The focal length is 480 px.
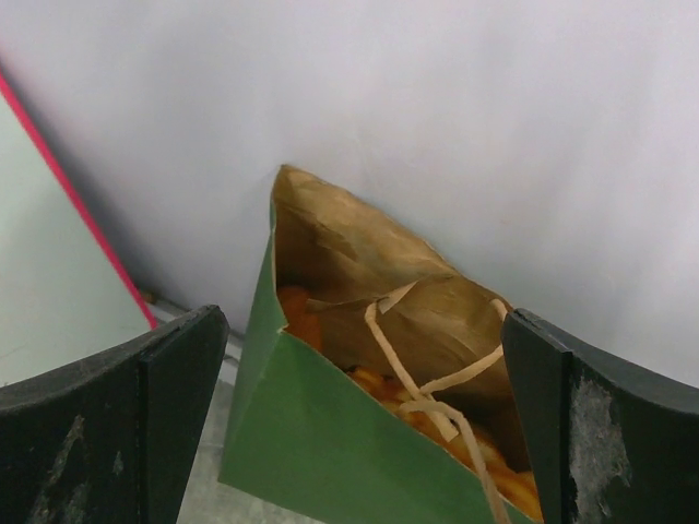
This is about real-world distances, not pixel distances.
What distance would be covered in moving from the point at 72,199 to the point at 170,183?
0.08 metres

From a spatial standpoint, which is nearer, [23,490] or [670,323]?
[23,490]

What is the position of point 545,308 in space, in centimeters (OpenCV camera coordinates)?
(12.1, 2.8, 28.3)

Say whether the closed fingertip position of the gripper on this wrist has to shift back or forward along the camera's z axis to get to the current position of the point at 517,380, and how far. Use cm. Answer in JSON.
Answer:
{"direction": "back", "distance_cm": 1.9}

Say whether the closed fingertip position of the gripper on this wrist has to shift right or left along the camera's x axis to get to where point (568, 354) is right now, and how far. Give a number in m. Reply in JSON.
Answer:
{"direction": "right", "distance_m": 0.042}

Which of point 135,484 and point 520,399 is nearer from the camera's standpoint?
point 135,484

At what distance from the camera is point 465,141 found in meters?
0.21

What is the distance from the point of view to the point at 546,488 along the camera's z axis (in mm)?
108

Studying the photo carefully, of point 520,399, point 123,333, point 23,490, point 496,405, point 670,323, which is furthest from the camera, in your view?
point 123,333

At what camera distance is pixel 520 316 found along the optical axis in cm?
12.9

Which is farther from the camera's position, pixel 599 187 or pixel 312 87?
pixel 312 87

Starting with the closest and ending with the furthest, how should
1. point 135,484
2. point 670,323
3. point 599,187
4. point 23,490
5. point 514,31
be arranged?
1. point 23,490
2. point 135,484
3. point 514,31
4. point 599,187
5. point 670,323

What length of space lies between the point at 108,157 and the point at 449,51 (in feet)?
0.87

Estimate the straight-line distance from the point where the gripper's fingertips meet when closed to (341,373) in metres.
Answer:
0.06

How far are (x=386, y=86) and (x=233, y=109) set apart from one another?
93mm

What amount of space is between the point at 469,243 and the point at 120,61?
0.713 feet

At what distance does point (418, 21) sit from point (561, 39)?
54 millimetres

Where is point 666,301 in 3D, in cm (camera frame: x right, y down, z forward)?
(16.8, 2.1, 23.9)

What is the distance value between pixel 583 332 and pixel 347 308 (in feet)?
0.53

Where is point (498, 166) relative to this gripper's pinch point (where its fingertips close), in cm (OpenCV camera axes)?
(6.6, -6.3, 6.9)

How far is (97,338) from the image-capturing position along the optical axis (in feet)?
1.33

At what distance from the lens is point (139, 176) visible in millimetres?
348

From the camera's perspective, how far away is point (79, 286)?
0.38 m

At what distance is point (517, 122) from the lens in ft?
0.65

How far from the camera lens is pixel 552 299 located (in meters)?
0.28

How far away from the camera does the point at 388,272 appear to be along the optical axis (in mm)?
291

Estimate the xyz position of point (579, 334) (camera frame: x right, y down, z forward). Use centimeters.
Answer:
(14.5, 4.6, 29.0)
